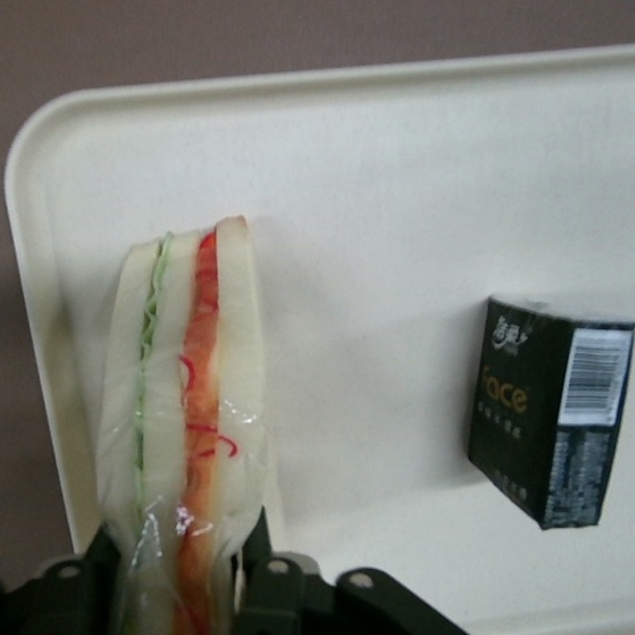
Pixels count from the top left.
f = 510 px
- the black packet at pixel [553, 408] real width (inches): 2
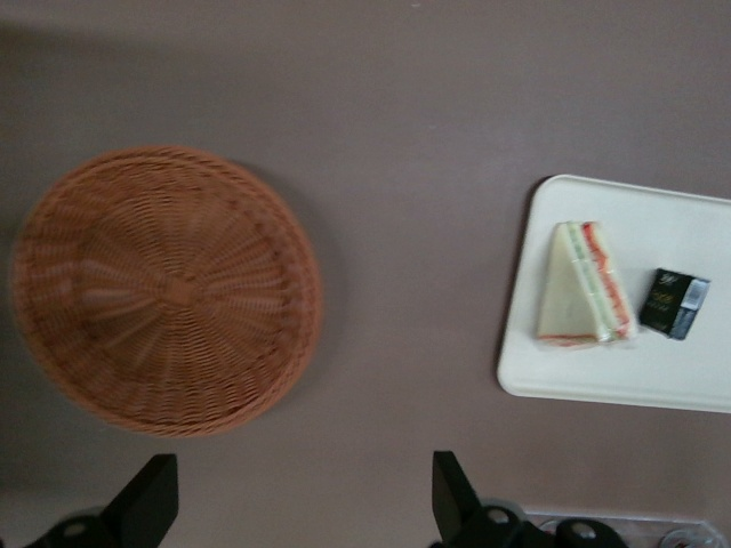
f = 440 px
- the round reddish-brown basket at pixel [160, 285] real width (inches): 11
